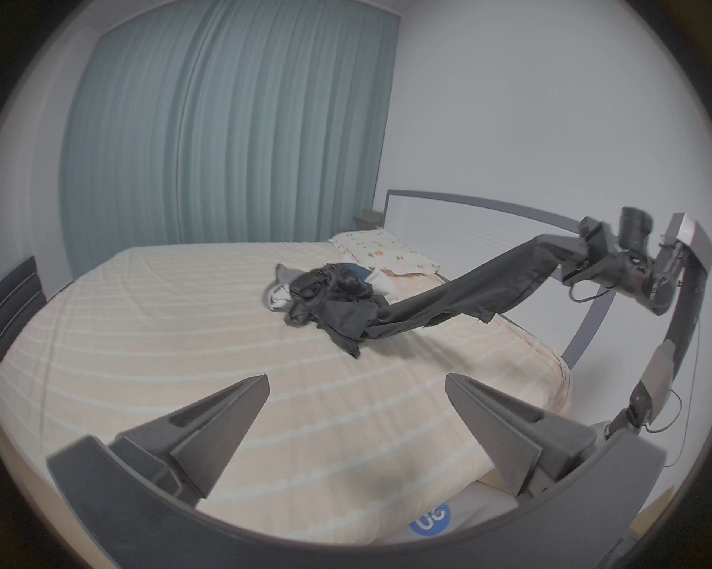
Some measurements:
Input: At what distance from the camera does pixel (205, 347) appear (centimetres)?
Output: Approx. 37.8 centimetres.
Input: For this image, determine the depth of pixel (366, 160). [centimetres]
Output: Approx. 157.9 centimetres.
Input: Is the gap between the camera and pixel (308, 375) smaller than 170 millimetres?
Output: No.
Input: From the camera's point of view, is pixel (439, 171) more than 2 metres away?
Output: No.
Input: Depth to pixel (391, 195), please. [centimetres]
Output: Approx. 139.1 centimetres.
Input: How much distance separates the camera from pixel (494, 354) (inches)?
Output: Approx. 18.9 inches.
